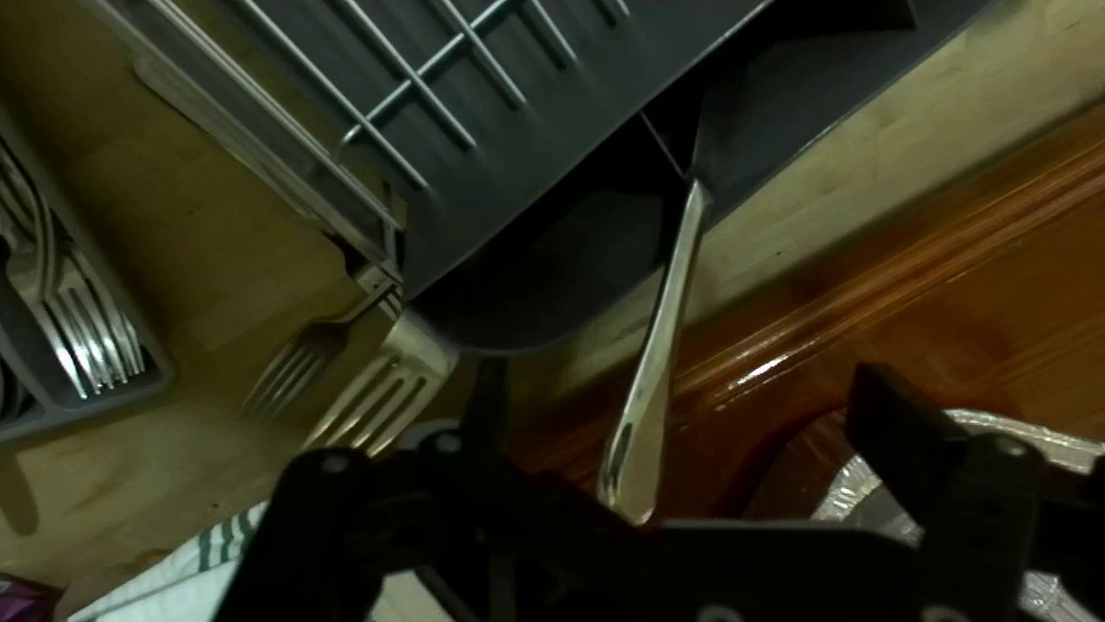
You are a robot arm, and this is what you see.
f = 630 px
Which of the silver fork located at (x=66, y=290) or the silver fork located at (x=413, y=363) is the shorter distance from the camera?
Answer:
silver fork located at (x=413, y=363)
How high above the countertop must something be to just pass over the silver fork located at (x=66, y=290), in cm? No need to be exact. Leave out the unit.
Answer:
4
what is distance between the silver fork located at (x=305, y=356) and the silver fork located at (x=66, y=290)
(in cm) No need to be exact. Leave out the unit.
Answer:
12
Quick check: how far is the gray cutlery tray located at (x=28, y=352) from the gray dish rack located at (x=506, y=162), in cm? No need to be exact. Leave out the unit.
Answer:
25
